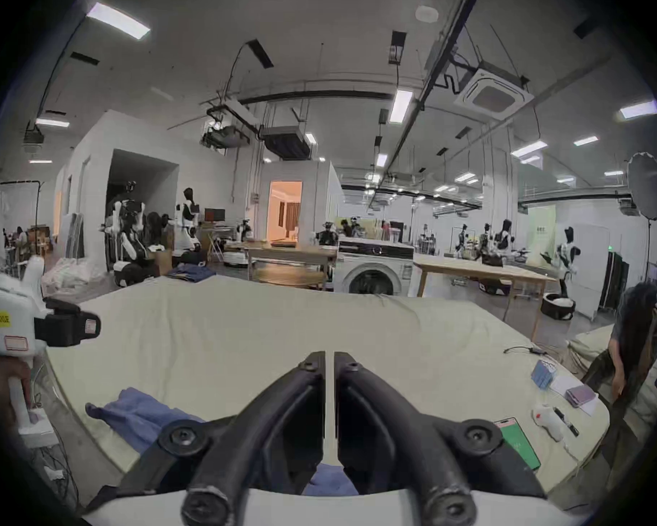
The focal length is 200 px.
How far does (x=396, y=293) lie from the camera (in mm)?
1530

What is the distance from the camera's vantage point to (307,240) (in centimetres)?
653.4

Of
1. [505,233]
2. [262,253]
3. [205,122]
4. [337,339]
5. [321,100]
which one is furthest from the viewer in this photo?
[321,100]

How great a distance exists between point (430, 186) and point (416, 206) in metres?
1.563

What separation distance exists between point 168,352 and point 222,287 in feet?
2.054

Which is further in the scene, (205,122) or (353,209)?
(353,209)

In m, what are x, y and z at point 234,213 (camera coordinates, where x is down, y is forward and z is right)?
(-1.533, 5.837, -2.921)

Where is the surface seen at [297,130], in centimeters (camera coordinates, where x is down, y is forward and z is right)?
(-348.0, 462.7, -82.1)

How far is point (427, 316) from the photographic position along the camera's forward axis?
85.8cm

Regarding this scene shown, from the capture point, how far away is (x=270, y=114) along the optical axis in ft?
17.365

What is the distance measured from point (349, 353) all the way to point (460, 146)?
31.760 ft

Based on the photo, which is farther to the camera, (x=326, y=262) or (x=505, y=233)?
(x=505, y=233)

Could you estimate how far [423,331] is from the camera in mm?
707

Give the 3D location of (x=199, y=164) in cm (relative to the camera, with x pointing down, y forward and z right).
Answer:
(-266.9, 440.0, -347.2)

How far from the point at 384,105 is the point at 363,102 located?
701mm

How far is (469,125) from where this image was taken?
4.949 m

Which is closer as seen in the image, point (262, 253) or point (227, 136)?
point (262, 253)

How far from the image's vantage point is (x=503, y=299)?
2.962 meters

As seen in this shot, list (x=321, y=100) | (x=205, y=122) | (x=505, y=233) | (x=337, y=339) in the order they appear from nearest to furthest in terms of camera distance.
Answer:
1. (x=337, y=339)
2. (x=505, y=233)
3. (x=205, y=122)
4. (x=321, y=100)

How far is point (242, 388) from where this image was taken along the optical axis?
0.375m

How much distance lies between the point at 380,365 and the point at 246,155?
22.379 ft

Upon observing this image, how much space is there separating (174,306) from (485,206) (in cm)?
753.6

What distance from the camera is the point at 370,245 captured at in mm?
1485
